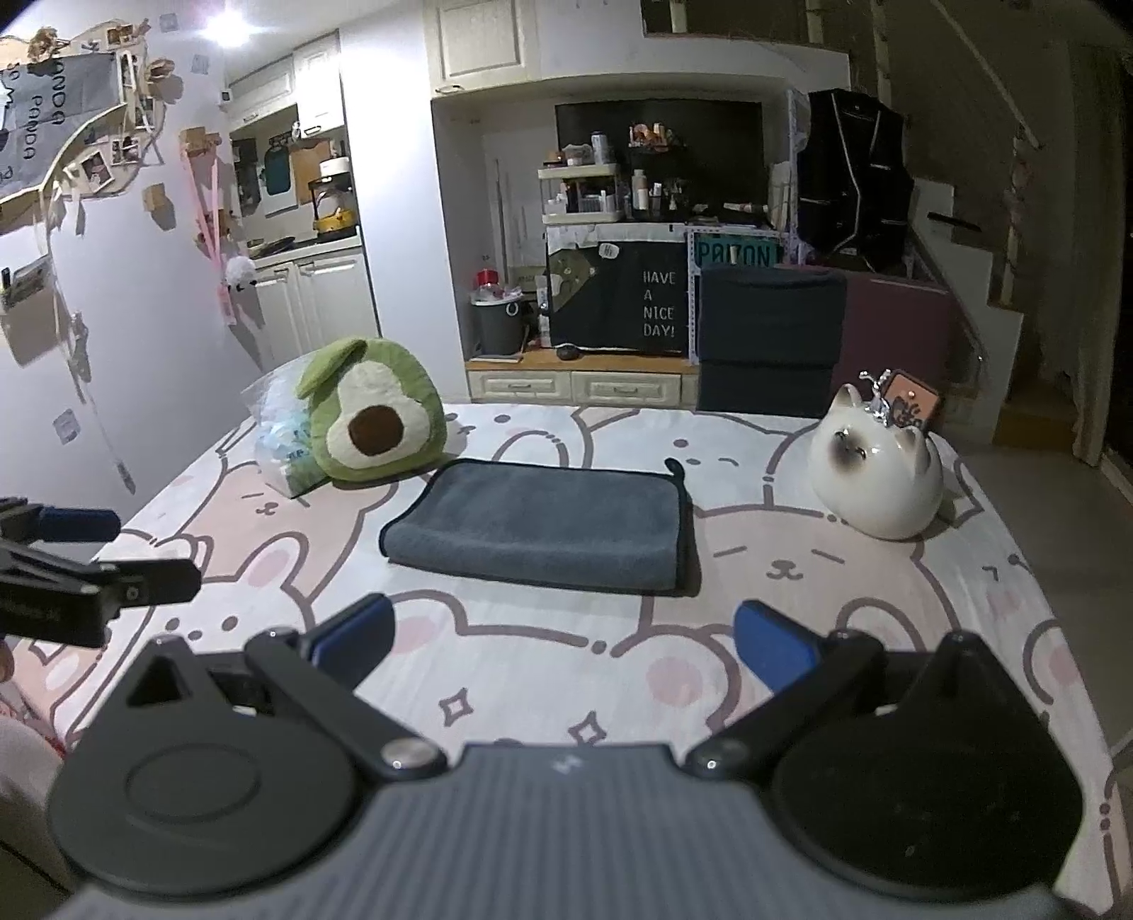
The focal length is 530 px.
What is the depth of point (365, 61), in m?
1.619
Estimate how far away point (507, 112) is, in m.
2.078
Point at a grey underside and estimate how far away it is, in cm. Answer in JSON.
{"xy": [544, 525], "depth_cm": 53.4}
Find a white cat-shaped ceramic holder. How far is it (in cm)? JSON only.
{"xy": [879, 474], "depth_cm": 45.7}
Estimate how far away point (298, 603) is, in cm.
46.9
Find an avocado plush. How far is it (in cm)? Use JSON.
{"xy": [372, 397], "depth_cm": 61.6}
